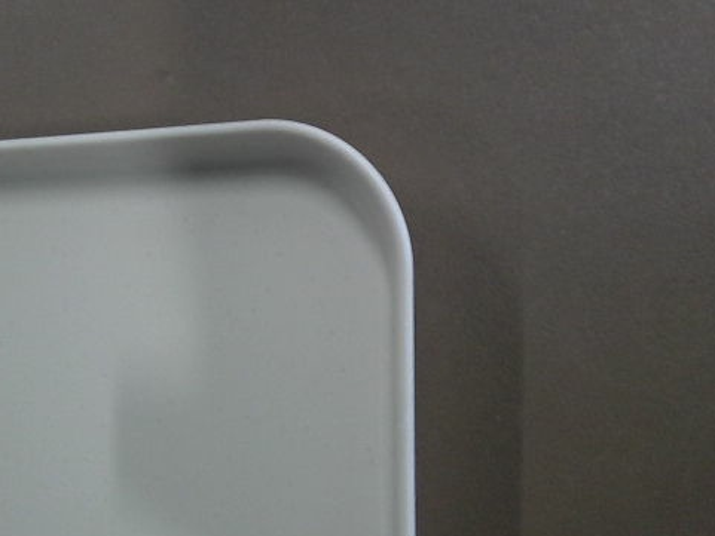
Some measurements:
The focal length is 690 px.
Taking depth into account, the spot at pixel <683, 112> and the spot at pixel <642, 8> are 2.6 cm apart.
The spot at pixel <581, 143> sits 15.7 cm from the camera.
From the camera's viewpoint, the closer of the spot at pixel <642, 8> and the spot at pixel <43, 392> is the spot at pixel <642, 8>.
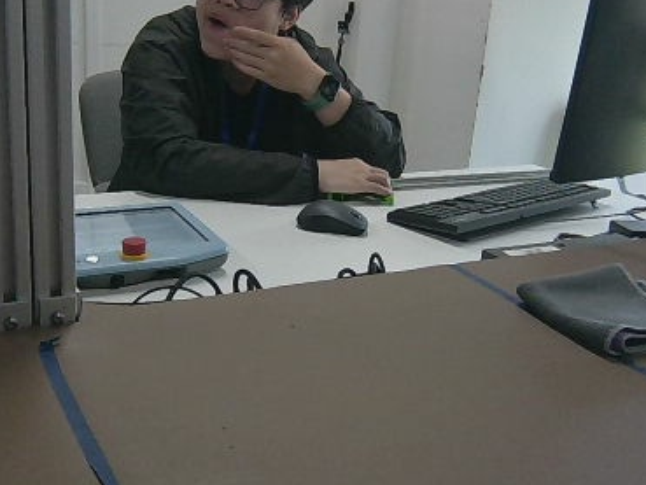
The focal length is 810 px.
Taking depth into account, the spot at pixel <65, 302> and the spot at pixel <340, 333> are 20.7 cm apart.
The spot at pixel <133, 139> sits 135.6 cm from the camera.
From the camera's viewpoint, the closer of the spot at pixel <340, 333> and the spot at pixel <603, 79> is the spot at pixel <340, 333>.
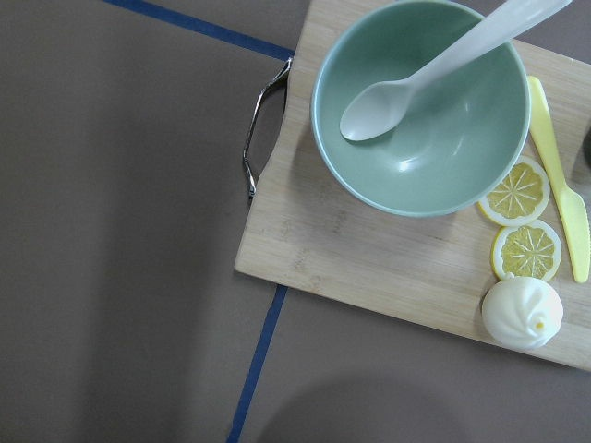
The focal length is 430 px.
Taking depth into account, the spot at pixel <90, 241> and the spot at pixel <152, 298> are 6.9 cm apart.
The spot at pixel <152, 298> sits 35.4 cm from the camera.
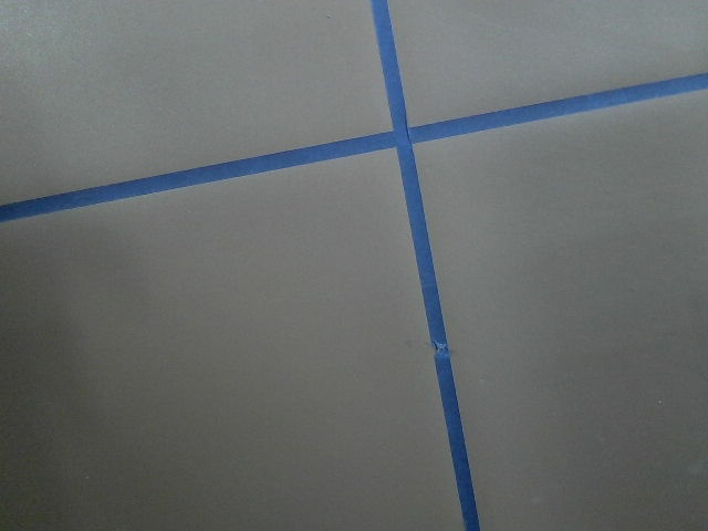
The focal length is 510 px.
Taking depth into account, the spot at pixel <392, 456> and the spot at pixel <172, 365> are 15.4 cm apart.
The spot at pixel <246, 147> sits 32.0 cm from the camera.
